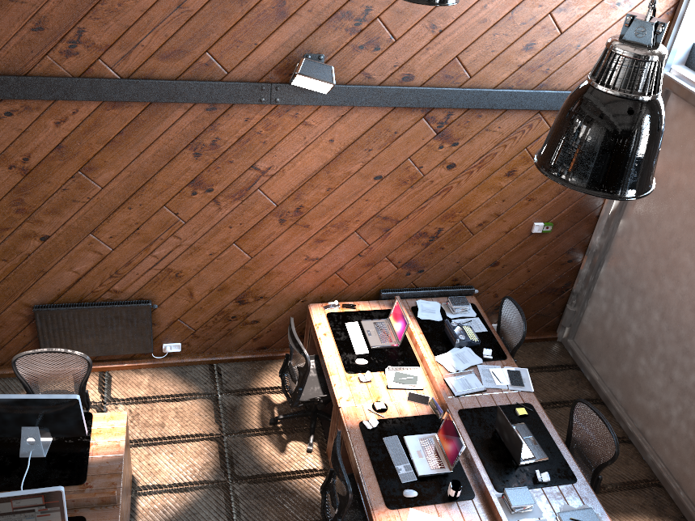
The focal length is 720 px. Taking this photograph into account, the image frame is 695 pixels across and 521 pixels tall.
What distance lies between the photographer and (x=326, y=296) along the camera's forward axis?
7.04m

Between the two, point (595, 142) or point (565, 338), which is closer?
point (595, 142)

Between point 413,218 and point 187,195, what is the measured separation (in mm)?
2098

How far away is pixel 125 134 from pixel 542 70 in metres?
3.50

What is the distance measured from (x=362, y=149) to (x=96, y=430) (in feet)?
10.2

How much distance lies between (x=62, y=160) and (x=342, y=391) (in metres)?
2.91

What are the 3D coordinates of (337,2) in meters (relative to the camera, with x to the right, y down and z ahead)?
(-0.07, -1.94, 5.44)

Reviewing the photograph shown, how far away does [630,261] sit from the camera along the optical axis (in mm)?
6960

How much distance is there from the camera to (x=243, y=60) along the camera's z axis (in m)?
5.53

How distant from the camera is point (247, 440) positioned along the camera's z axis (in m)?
6.36

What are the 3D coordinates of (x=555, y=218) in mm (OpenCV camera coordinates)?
(2060, -420, 7146)

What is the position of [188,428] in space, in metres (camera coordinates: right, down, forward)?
(-1.43, 1.51, 6.39)

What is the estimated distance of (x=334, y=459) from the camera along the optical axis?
501cm

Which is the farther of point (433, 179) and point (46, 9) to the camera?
point (433, 179)

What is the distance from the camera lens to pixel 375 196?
6509 mm

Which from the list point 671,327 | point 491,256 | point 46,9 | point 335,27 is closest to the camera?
point 46,9

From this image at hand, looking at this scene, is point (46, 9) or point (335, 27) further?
point (335, 27)

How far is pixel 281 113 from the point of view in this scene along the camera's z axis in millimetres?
5840

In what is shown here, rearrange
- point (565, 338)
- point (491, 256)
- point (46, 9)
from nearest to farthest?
point (46, 9) < point (491, 256) < point (565, 338)

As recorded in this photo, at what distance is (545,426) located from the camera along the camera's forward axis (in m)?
5.90

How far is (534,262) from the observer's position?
24.4ft

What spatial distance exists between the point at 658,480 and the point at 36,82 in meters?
6.23

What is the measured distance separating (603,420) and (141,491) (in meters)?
3.73
